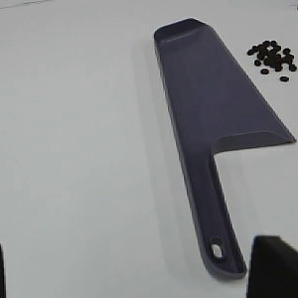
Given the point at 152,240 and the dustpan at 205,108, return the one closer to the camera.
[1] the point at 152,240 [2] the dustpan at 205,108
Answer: 1
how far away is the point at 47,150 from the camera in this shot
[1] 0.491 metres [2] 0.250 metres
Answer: 1
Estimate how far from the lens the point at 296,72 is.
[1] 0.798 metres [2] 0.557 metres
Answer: 2
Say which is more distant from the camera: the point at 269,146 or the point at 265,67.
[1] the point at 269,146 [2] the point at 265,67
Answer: 2
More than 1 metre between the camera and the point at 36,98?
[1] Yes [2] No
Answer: 2
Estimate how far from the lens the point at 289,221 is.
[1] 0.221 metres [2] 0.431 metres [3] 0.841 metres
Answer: 2
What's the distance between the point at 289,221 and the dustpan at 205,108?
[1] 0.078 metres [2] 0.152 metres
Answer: 2
